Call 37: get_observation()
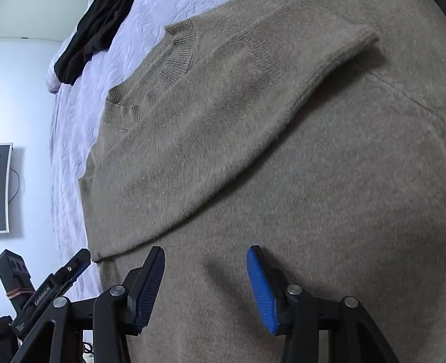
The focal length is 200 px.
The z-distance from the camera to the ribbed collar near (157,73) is 0.193 meters.
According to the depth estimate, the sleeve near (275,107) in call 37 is 0.114 meters from the camera.
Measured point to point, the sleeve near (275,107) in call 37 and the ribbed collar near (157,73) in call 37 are 0.149 meters apart.
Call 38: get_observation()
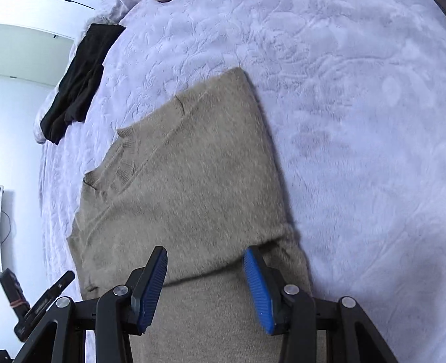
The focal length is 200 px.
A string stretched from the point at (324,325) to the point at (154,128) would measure 0.249 meters.
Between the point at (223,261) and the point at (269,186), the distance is 0.070 meters.
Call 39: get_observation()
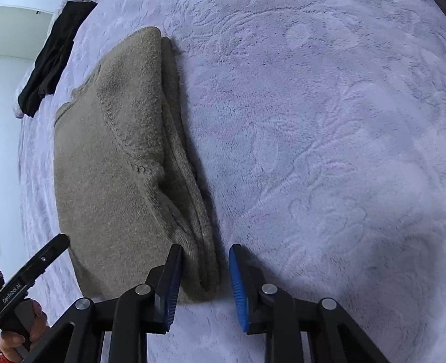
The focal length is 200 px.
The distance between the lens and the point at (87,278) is 0.166 meters.
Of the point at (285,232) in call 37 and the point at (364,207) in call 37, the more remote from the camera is the point at (285,232) in call 37.
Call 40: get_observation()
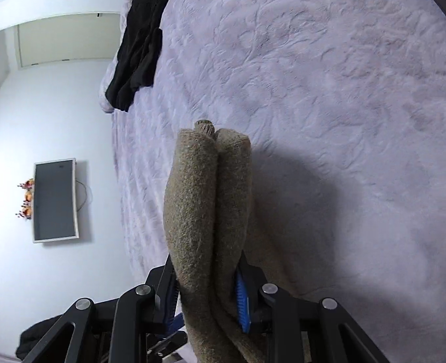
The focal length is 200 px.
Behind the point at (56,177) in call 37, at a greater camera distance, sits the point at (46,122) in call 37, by 0.380 meters.
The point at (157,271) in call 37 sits 0.102 meters from the camera.
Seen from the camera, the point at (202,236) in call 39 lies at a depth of 0.126 meters.
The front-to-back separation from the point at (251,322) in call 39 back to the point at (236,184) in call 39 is 0.065 meters.
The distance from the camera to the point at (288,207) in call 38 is 0.139 meters.
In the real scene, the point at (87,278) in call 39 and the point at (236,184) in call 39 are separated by 0.191 meters, point to point.
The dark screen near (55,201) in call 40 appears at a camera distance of 1.249 meters.
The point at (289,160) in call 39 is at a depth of 0.113 meters.
